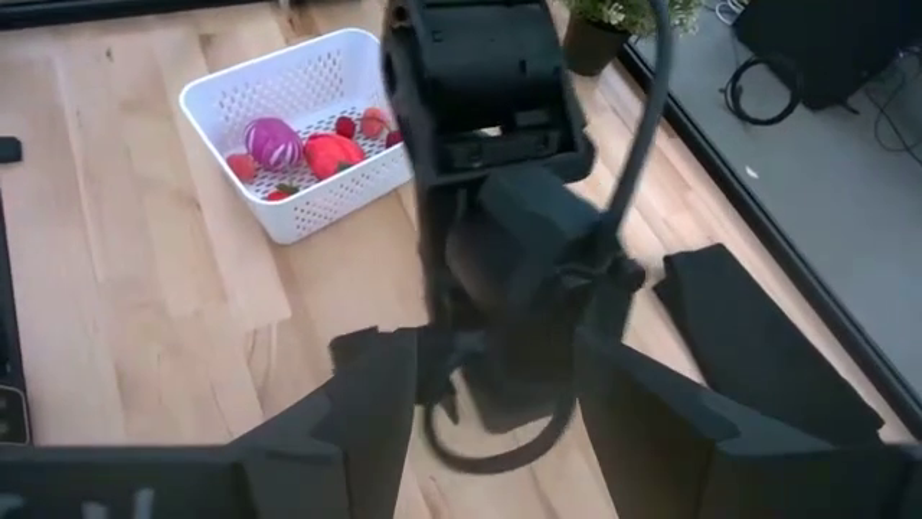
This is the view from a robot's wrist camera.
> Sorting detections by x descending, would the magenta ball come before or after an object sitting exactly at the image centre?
after
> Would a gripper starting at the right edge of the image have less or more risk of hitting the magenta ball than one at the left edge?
less
